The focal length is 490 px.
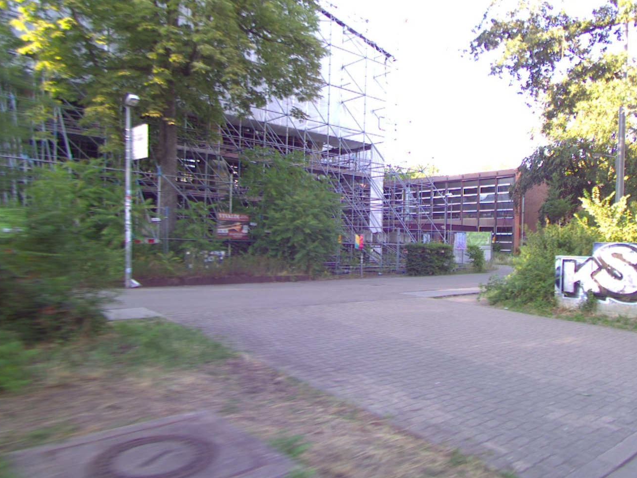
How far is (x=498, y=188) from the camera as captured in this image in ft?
153

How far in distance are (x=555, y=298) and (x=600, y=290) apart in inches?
38.1

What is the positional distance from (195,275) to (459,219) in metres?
40.9

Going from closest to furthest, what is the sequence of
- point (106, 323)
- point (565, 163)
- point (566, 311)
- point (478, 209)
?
point (106, 323)
point (566, 311)
point (565, 163)
point (478, 209)

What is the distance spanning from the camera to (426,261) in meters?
20.1

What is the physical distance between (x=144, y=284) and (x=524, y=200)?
3995 centimetres

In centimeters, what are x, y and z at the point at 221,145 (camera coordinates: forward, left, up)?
(2594, 504, 472)

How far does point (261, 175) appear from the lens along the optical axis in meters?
19.1

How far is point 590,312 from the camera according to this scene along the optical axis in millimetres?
10021

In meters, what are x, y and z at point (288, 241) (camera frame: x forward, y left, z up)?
(16.44, 0.98, -0.07)

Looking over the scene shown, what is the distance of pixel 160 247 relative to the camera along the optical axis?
1594cm

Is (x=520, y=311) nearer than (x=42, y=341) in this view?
No

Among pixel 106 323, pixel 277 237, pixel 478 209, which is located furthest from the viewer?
pixel 478 209

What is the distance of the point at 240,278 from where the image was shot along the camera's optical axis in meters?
14.6

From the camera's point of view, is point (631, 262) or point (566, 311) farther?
point (566, 311)

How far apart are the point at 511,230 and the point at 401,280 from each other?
3324 cm

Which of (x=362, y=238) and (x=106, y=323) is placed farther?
(x=362, y=238)

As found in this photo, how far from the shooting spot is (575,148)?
35.8 metres

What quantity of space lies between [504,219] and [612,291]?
38269 mm

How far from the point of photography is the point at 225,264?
14423 mm

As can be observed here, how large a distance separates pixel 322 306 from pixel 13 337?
5.86 meters

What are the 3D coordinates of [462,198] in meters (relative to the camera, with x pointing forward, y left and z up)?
(49.94, -14.95, 4.01)

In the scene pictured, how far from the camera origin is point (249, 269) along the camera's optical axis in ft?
49.2
